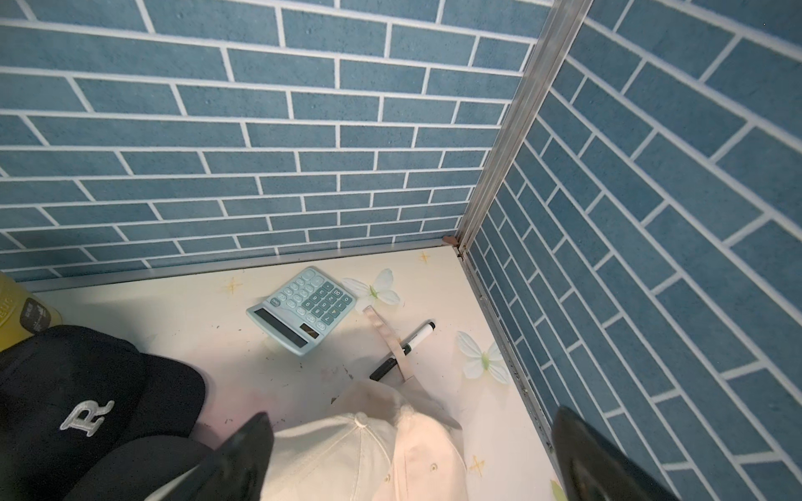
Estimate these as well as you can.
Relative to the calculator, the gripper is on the right.
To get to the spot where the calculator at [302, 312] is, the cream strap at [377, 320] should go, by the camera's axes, 13cm left, 2cm up and 4cm back.
